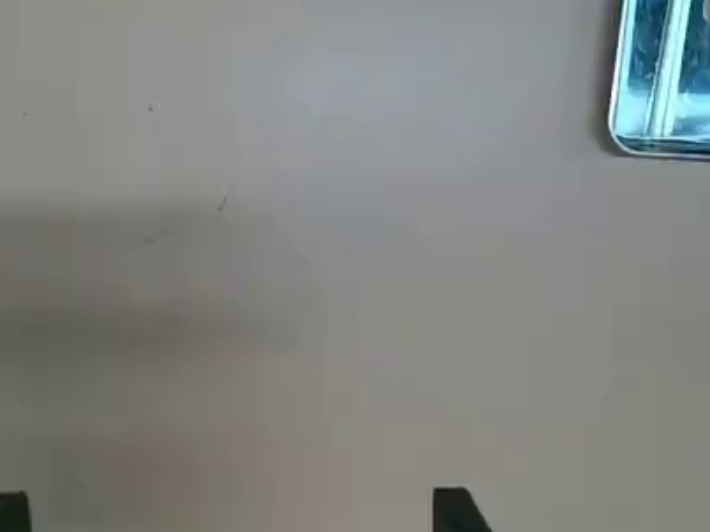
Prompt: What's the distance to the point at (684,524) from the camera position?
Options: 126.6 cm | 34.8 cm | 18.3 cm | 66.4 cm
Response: 66.4 cm

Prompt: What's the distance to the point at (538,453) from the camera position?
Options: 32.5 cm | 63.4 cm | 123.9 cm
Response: 63.4 cm

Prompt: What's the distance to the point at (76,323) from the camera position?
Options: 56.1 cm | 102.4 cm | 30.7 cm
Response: 56.1 cm

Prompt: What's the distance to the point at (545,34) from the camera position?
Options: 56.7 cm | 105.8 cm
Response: 56.7 cm

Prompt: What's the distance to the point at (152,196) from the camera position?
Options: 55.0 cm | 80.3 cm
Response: 55.0 cm

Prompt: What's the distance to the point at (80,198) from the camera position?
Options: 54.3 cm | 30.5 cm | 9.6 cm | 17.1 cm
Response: 54.3 cm

